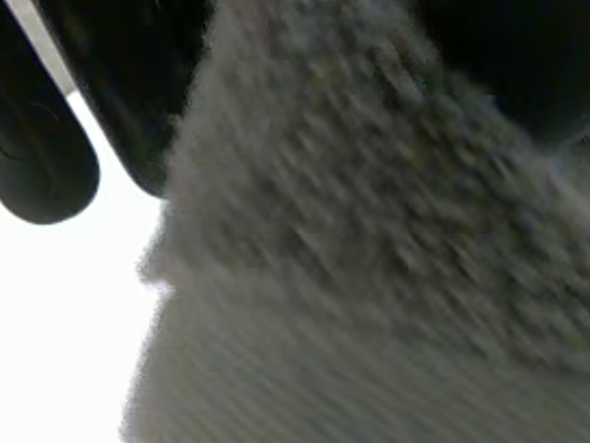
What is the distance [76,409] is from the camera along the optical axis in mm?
373

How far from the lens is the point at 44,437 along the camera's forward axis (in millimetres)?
368

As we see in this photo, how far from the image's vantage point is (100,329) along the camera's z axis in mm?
416

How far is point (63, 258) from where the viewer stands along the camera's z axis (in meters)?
0.50

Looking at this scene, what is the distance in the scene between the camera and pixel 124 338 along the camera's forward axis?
1.321 ft
